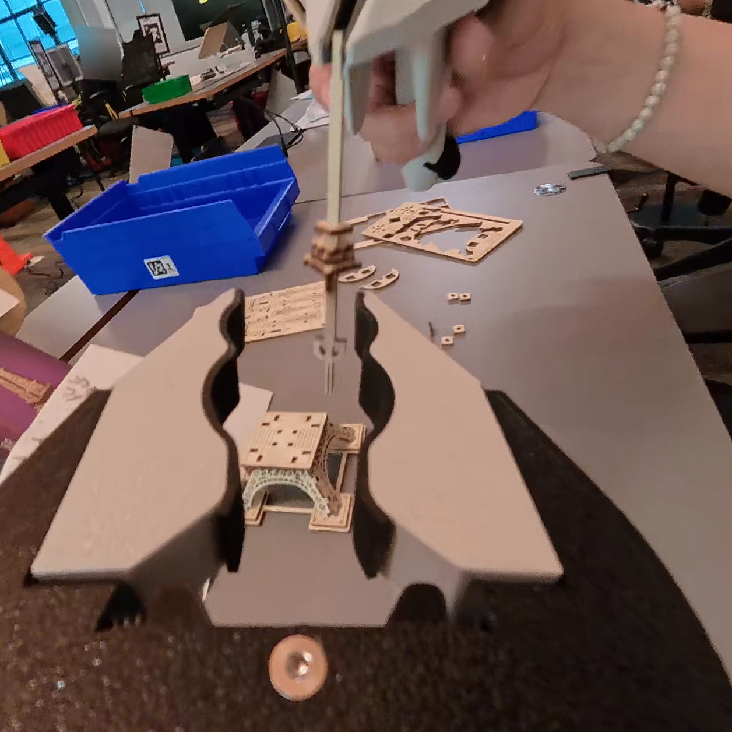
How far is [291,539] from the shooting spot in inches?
11.39

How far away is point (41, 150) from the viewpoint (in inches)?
67.24

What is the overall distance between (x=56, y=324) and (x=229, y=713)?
676 millimetres

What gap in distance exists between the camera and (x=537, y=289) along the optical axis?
44.5cm

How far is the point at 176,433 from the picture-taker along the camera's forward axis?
81mm

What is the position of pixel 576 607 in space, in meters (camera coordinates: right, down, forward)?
(0.026, 0.030, 0.065)

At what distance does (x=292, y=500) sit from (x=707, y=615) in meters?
0.211

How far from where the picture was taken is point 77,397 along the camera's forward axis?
33.9cm

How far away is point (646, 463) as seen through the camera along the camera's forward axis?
29.6 centimetres

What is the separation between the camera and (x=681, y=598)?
68 mm

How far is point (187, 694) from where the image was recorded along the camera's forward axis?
4.7 centimetres

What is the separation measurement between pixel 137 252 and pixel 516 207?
1.541 feet

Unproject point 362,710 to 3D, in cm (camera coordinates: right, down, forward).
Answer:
(-0.1, 3.4, 4.9)

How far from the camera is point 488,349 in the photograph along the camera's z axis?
1.292ft

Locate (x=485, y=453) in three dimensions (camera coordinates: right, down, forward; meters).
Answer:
(0.019, 0.015, 0.086)

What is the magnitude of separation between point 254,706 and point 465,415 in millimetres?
60
